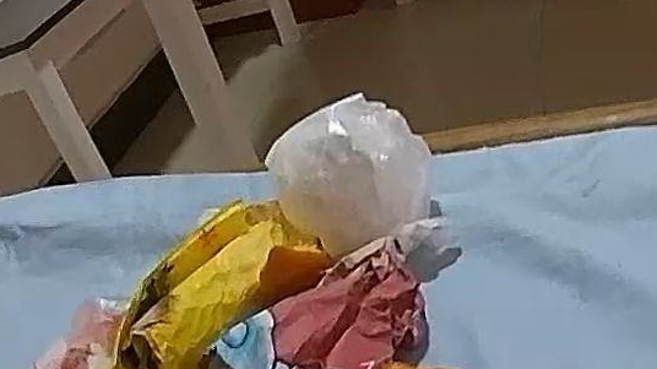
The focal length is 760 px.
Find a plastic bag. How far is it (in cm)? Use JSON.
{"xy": [347, 166], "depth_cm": 26.6}
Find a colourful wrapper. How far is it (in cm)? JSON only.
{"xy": [245, 259], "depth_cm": 27.3}
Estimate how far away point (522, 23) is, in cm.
157.9
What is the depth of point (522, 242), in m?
0.282
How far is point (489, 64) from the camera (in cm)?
147.5
